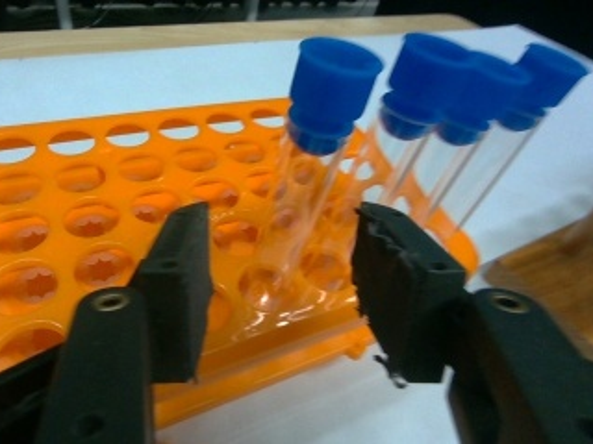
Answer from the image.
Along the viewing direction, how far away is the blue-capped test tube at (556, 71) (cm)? Approximately 10 cm.
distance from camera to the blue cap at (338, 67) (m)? I'd estimate 0.07 m.
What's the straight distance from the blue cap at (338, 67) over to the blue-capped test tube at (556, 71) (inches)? 3 in
